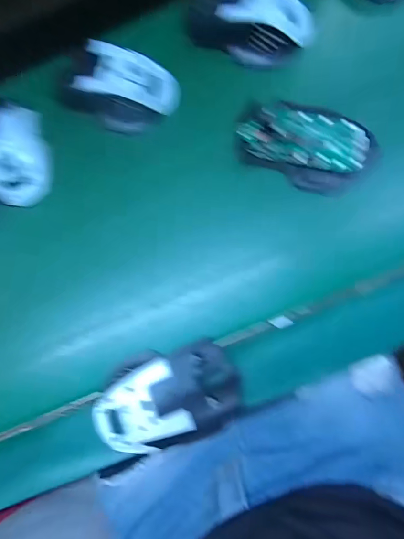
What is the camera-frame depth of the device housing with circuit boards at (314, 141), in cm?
29.2
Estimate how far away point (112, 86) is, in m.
0.295
